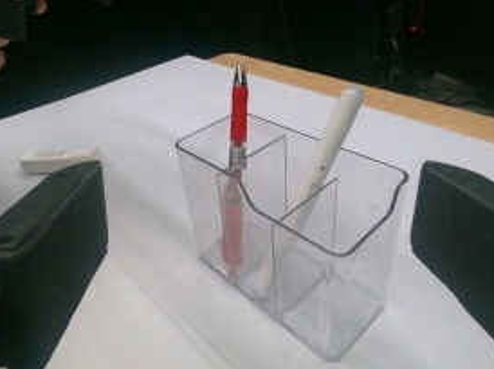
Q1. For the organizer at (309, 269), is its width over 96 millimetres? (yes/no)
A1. Yes

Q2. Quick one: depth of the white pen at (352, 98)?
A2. 21.0 centimetres

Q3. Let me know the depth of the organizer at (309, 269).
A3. 19.6 centimetres

